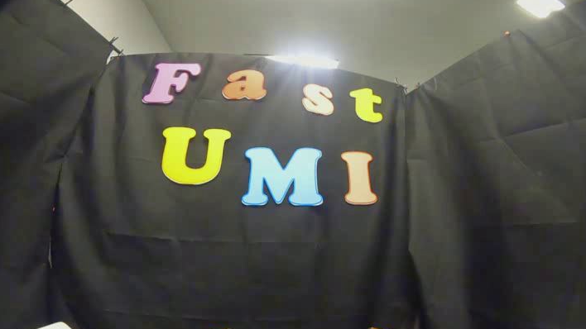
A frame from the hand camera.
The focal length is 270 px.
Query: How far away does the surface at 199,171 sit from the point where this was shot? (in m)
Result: ~1.202 meters.
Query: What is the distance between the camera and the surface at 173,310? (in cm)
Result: ~89.1 centimeters.
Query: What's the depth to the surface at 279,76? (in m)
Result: ~1.544 meters.
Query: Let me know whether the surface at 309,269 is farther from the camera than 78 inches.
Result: No.
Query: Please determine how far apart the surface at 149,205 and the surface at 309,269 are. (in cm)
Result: ~77.9 centimeters.
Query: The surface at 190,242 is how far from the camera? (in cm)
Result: ~104.0 centimeters.
